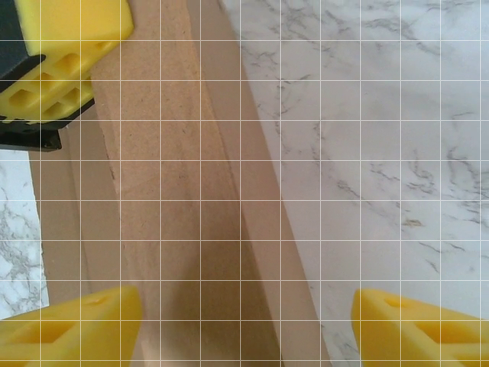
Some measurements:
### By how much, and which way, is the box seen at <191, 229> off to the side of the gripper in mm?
19 mm left

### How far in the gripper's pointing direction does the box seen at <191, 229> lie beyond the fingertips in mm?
About 19 mm

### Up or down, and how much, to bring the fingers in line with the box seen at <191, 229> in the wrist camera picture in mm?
14 mm up

